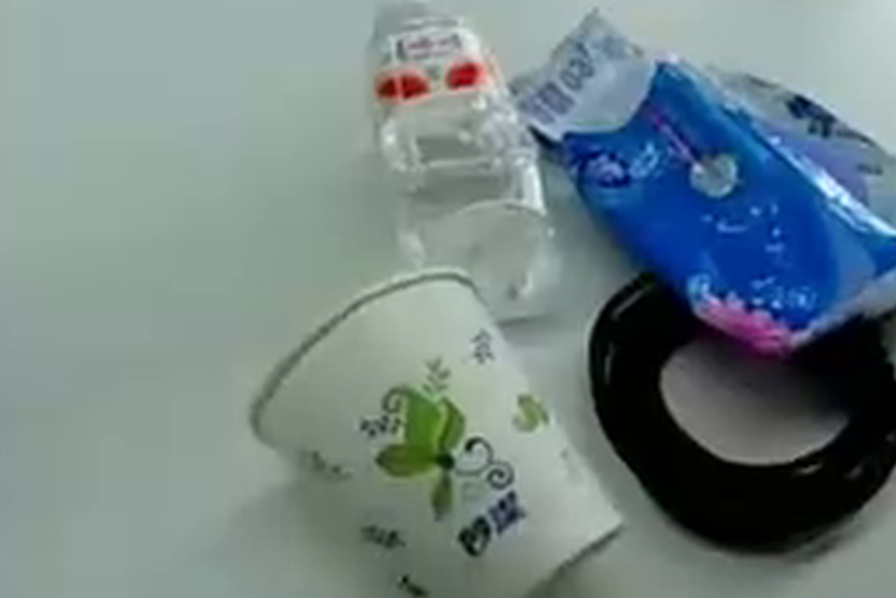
**Question:** If the image were flipped top-to-bottom, would the blue-and-white plastic packet at (712, 194) lie to the right or left of the white paper cup?
**Answer:** Right

**Question:** Would the horizontal pixel coordinate of the centre be smaller than that of the blue-and-white plastic packet at (712, 194)?
**Answer:** Yes

**Question:** If a lamp at the camera lit two equally pale objects, which would get less light, the blue-and-white plastic packet at (712, 194) or the white paper cup?
**Answer:** The blue-and-white plastic packet

